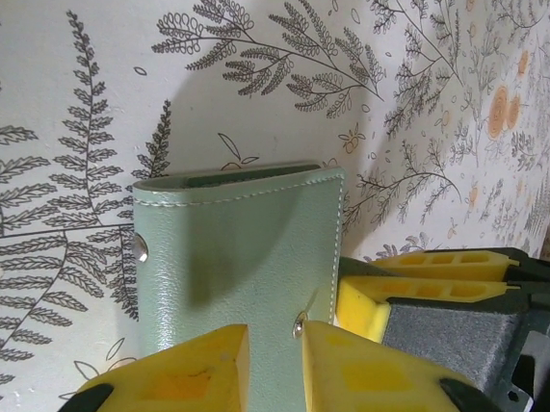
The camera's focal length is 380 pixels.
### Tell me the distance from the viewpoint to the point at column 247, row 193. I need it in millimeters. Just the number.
103

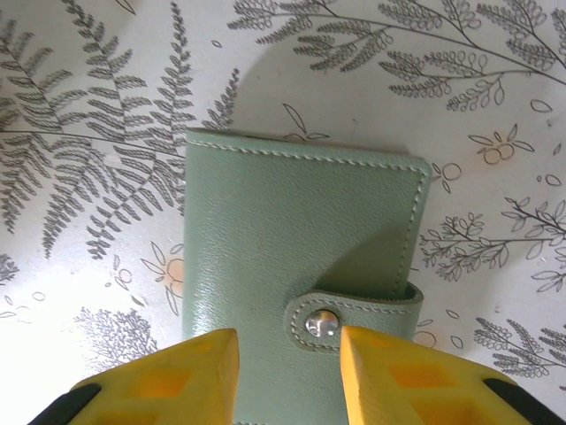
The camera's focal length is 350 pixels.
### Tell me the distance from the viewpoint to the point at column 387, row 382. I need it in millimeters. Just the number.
63

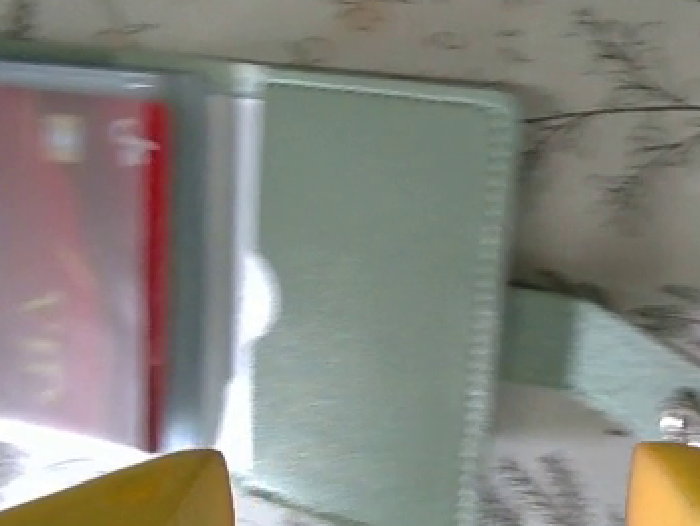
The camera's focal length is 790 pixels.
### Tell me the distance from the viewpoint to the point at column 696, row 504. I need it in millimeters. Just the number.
73

